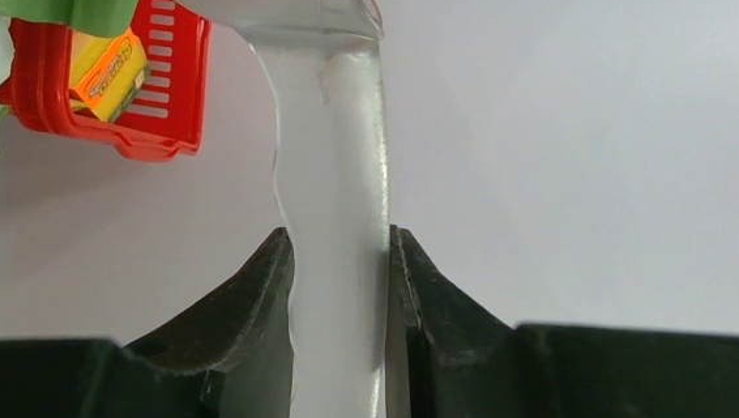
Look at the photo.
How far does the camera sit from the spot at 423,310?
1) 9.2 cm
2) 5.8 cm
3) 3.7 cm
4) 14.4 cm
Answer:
1)
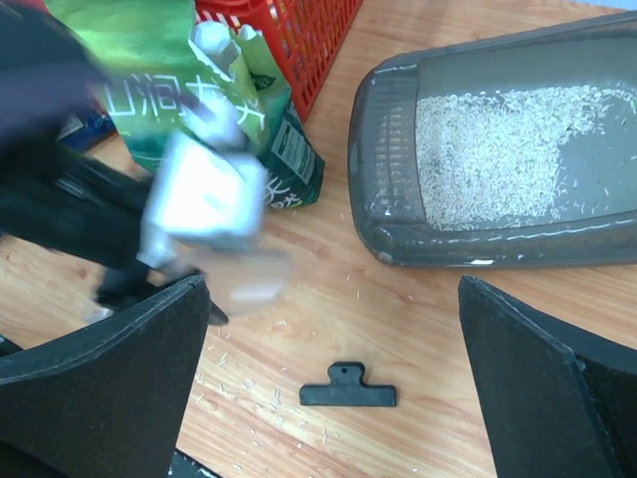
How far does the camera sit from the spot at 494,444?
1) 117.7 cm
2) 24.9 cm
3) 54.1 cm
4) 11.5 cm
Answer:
4)
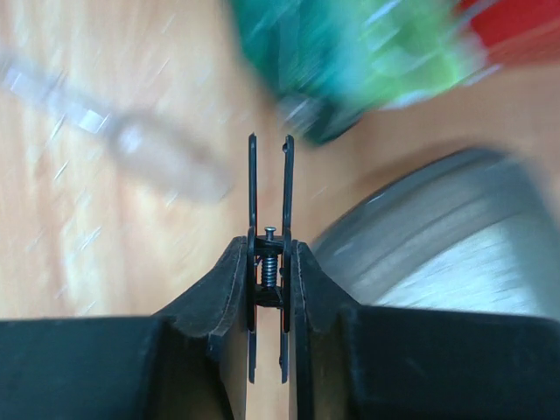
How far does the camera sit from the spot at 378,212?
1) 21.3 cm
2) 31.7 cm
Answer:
2)
